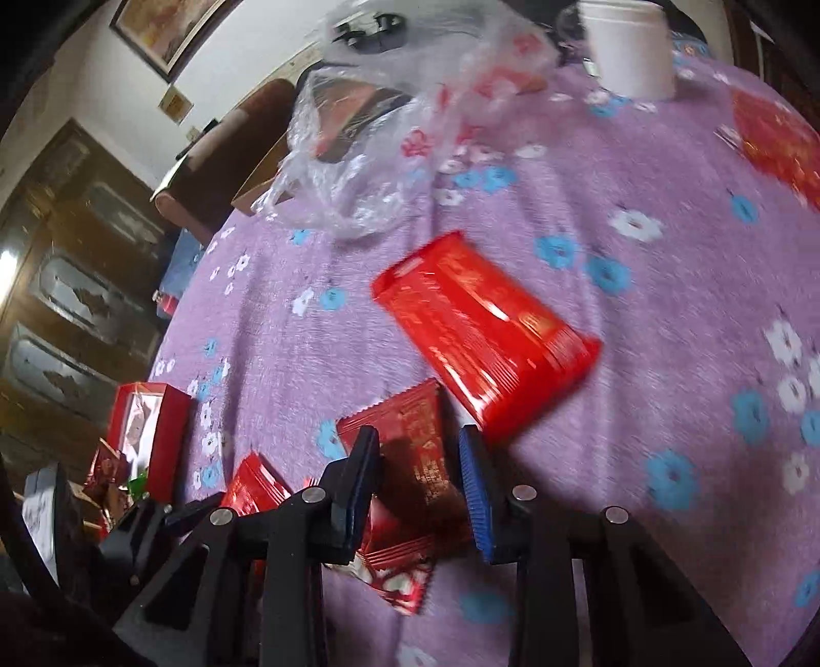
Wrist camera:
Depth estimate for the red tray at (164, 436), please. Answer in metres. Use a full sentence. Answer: From the viewpoint of this photo, the red tray at (164, 436) is 0.208 m away.
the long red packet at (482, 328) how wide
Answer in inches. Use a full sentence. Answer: The long red packet at (482, 328) has a width of 2.1 in.
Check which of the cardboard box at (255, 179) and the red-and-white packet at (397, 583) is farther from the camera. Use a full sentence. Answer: Between the cardboard box at (255, 179) and the red-and-white packet at (397, 583), the greater distance from the camera belongs to the cardboard box.
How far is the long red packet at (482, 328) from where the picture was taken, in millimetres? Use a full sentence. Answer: Looking through the camera, the long red packet at (482, 328) is about 129 mm away.
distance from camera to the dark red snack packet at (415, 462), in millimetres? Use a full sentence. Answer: From the lens, the dark red snack packet at (415, 462) is about 110 mm away.
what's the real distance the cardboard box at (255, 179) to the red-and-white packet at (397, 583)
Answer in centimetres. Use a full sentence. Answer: The distance of the cardboard box at (255, 179) from the red-and-white packet at (397, 583) is about 51.6 cm.
